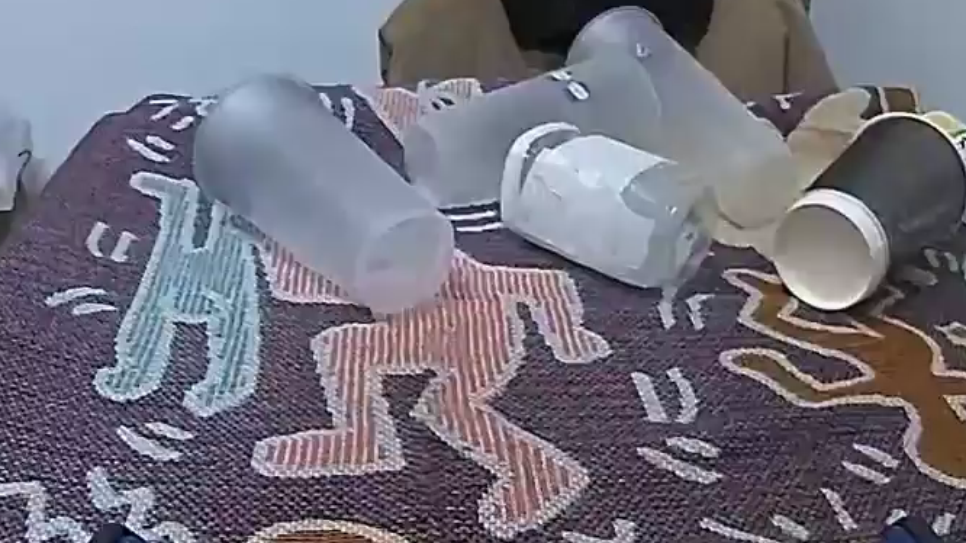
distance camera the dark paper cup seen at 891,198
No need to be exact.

454 millimetres

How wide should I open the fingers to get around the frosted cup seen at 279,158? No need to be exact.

68 millimetres

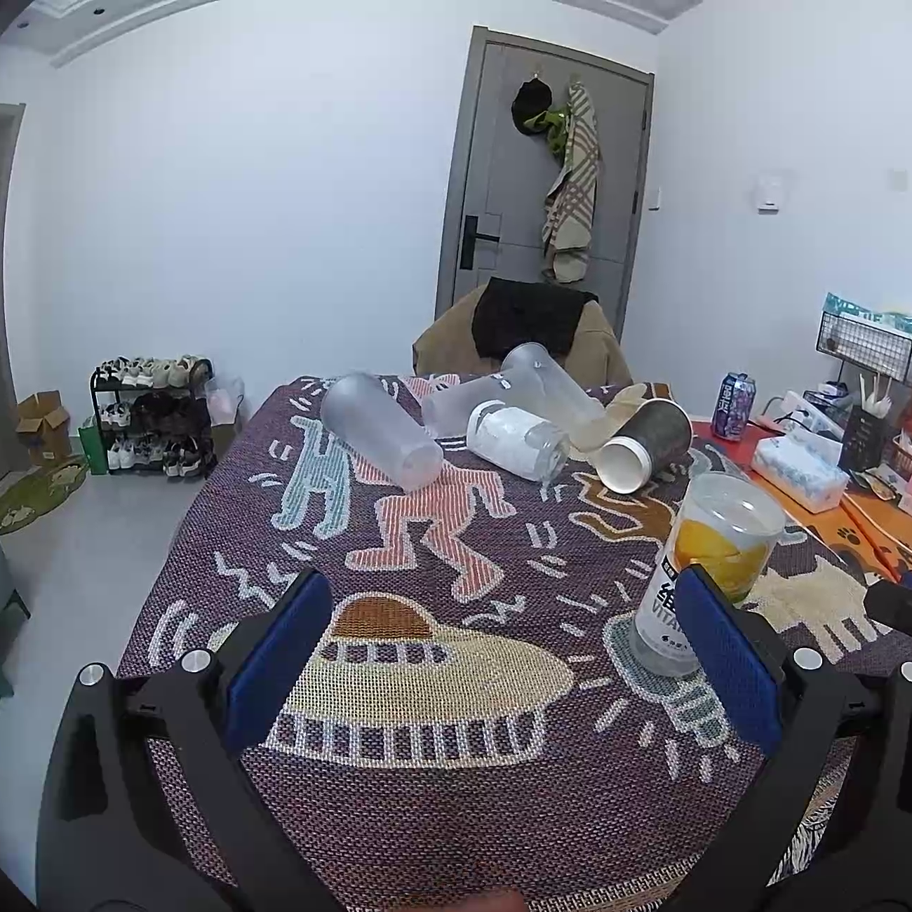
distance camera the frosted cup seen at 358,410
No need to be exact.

456 millimetres

